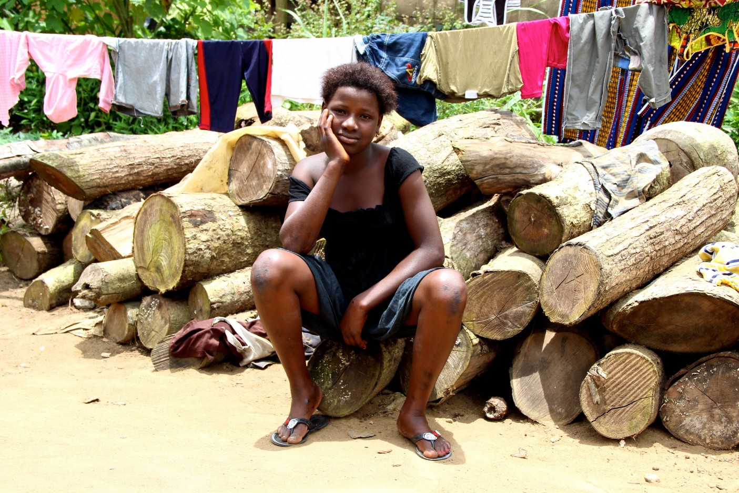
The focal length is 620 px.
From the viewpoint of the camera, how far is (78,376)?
3836mm

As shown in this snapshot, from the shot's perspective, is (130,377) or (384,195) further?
(130,377)

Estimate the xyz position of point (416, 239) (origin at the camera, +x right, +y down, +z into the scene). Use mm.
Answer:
(214, -30, 2795)

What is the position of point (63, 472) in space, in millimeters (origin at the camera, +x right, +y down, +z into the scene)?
(-1104, 815, 2227)

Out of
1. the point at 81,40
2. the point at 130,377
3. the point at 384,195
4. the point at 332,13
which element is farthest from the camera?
the point at 332,13

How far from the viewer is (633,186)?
3.46 metres

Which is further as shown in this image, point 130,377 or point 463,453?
point 130,377

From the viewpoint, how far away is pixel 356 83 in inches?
110

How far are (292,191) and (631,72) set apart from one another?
10.5 feet

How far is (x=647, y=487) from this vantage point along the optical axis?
7.97 feet

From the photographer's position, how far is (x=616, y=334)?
308cm

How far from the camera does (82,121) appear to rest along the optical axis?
7.64 meters

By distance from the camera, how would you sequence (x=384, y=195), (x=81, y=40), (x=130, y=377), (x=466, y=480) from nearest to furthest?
(x=466, y=480), (x=384, y=195), (x=130, y=377), (x=81, y=40)

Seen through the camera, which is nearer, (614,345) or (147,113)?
(614,345)

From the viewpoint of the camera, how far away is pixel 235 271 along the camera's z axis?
4.35 metres

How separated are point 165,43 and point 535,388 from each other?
172 inches

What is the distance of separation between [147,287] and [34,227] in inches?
72.8

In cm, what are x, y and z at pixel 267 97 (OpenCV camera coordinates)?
(-89, -131, 542)

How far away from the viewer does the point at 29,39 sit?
5.39 meters

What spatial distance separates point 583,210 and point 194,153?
11.8ft

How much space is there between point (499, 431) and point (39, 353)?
3.18 meters

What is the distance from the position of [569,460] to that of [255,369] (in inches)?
78.6

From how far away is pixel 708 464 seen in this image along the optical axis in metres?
2.64
